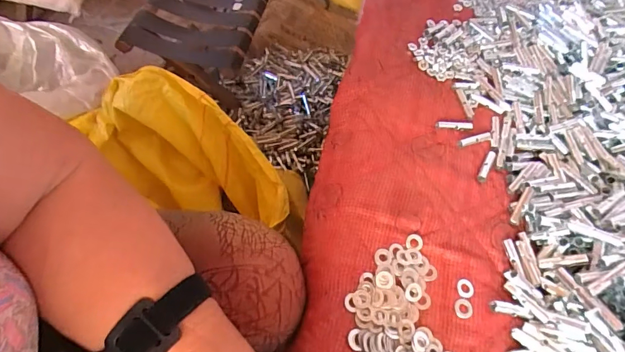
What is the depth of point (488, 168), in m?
0.453
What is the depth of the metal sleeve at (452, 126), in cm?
48.1
